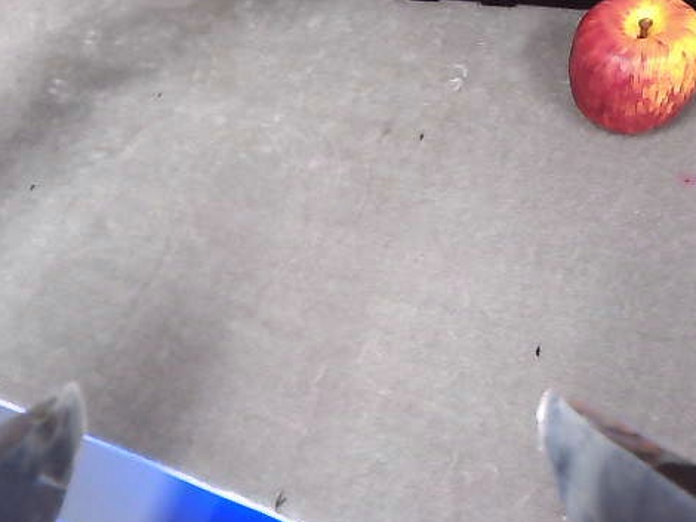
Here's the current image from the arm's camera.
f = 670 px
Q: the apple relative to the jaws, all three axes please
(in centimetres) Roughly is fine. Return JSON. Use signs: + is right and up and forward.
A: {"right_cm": 17, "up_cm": 5, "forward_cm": 25}
